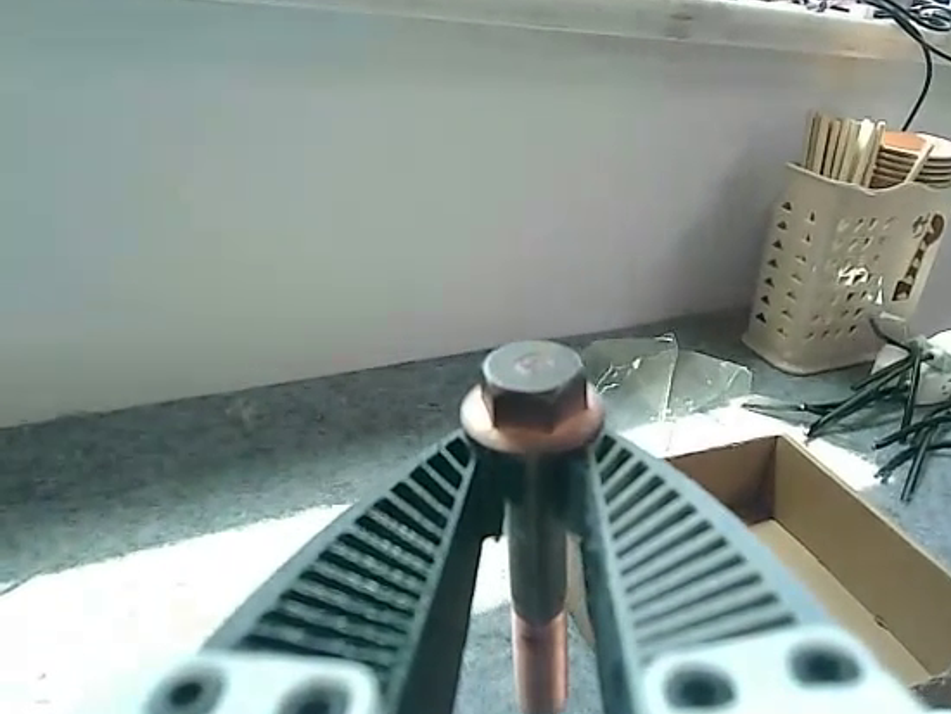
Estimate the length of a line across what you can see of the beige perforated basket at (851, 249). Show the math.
Real span ≈ 15.4 cm
Opposite edges: (813, 372), (872, 191)
Apparent span = √((872 − 813)² + (372 − 191)²) = 190 px
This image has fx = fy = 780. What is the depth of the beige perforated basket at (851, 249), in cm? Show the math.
Distance = focal length × real span / apparent span = 780 × 15.4 / 190 = 63.2 cm
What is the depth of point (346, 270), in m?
0.51
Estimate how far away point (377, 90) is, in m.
0.47
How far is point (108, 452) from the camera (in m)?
0.45
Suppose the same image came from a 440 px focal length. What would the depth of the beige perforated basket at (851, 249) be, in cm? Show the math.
Distance = focal length × real span / apparent span = 440 × 15.4 / 190 = 35.7 cm
